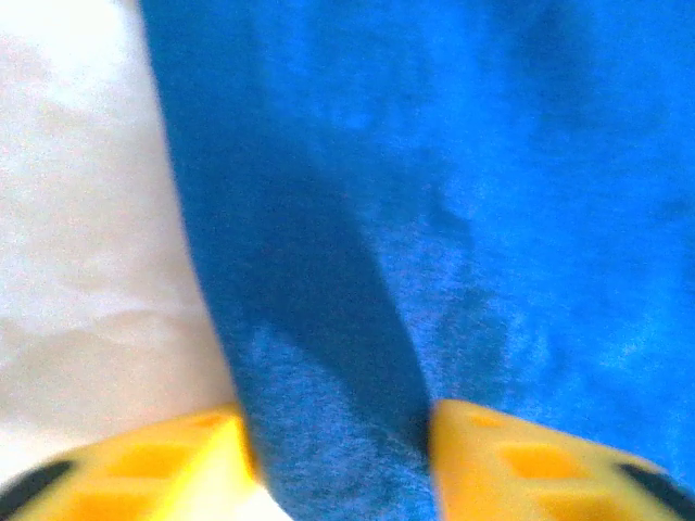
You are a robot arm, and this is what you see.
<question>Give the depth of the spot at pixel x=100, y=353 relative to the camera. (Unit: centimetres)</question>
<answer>Roughly 8.3 centimetres from the viewpoint.</answer>
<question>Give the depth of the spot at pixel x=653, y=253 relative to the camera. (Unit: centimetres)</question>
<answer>Roughly 11.0 centimetres from the viewpoint.</answer>
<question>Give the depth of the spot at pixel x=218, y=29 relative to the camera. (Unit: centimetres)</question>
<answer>Roughly 7.8 centimetres from the viewpoint.</answer>
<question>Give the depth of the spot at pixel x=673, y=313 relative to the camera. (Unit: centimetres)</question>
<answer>Roughly 11.3 centimetres from the viewpoint.</answer>
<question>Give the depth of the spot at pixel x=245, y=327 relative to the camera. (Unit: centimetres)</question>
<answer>Roughly 8.4 centimetres from the viewpoint.</answer>
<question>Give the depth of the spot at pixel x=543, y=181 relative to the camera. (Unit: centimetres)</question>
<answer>Roughly 10.1 centimetres from the viewpoint.</answer>
